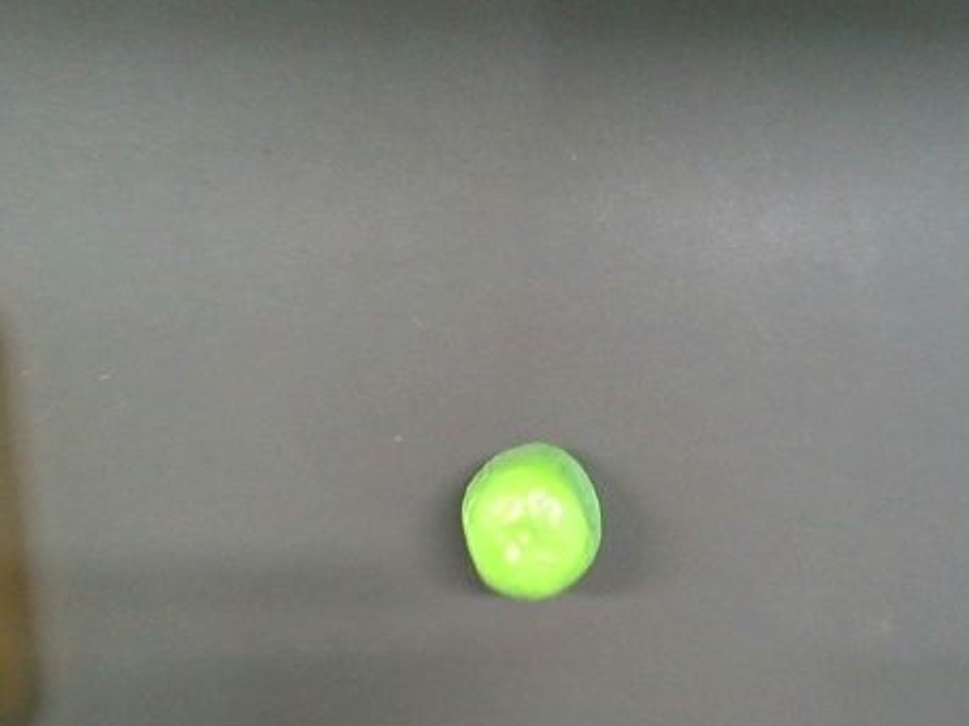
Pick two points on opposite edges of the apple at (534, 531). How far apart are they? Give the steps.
Real span: about 7.7 cm
Opposite edges: (514, 447), (551, 597)
Span in the image = sqrt((551 - 514)^2 + (597 - 447)^2) = 154 px
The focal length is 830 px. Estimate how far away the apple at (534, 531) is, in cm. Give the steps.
Distance from the camera = focal length * real span / span in the image = 830 * 7.7 / 154 = 41.5 cm
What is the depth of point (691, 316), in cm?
44.1
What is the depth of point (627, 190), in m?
0.431
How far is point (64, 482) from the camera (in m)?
0.460
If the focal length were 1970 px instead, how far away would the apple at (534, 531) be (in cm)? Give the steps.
Distance from the camera = focal length * real span / span in the image = 1970 * 7.7 / 154 = 98.5 cm
